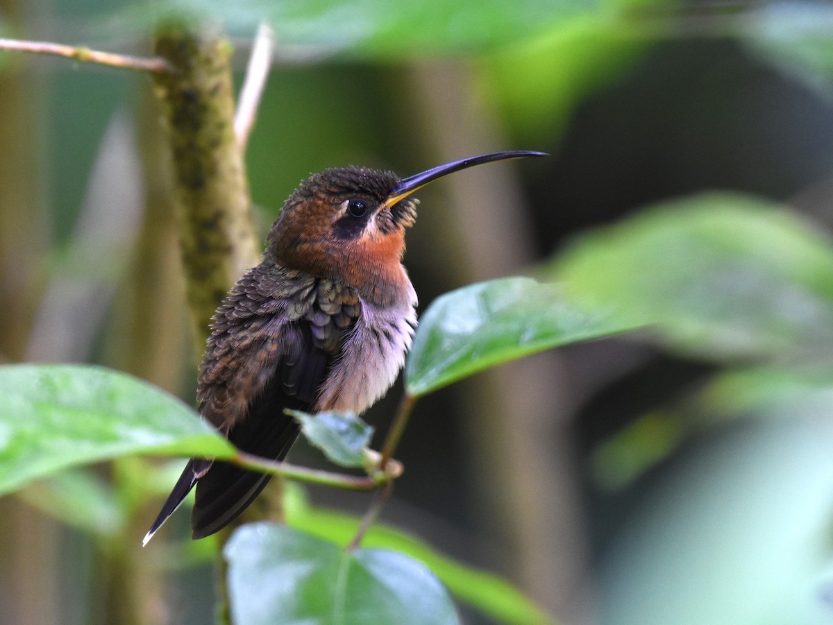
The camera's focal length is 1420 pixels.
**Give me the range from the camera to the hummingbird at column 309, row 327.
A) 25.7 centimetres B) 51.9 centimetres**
A

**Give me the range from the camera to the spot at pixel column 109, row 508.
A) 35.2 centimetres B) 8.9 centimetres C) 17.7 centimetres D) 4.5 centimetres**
A

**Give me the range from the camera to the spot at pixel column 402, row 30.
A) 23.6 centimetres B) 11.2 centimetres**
A

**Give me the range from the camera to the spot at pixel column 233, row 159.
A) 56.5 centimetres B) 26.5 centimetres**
B

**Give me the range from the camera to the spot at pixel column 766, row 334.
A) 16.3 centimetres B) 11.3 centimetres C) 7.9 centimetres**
A

